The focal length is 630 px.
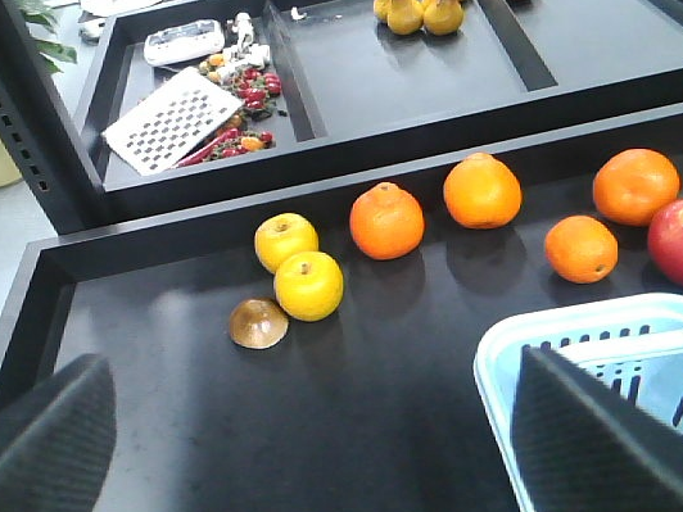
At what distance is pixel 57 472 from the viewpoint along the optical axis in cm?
9.5

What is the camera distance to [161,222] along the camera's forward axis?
0.824 metres

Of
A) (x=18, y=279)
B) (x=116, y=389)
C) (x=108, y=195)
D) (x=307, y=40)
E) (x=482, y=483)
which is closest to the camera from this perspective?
(x=482, y=483)

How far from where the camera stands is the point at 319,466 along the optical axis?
61.5 centimetres

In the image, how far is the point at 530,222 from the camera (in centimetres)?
81.9

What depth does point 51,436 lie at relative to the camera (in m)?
0.092

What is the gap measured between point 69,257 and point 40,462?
0.809 m

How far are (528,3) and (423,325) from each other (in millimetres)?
857

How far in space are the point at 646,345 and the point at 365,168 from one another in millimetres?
599

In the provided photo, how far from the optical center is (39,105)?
755mm

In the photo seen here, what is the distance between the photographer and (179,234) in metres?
0.837

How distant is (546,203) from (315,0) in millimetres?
845

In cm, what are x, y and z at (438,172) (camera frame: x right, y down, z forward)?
(12.6, -10.9, 83.1)

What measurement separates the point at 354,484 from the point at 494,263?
0.320 m

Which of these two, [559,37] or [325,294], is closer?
[325,294]

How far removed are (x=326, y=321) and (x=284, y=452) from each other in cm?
16.9

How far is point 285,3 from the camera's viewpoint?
4.656 feet

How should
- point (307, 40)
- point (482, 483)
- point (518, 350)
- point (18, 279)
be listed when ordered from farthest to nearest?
point (307, 40) → point (18, 279) → point (482, 483) → point (518, 350)

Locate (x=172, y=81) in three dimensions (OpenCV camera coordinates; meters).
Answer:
(-0.312, -0.323, 1.158)

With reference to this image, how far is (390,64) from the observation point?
3.901ft

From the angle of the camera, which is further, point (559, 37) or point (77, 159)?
point (559, 37)

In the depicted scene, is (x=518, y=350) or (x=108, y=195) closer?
(x=518, y=350)

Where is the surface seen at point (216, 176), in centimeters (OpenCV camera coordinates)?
(-18.0, -11.4, 90.5)
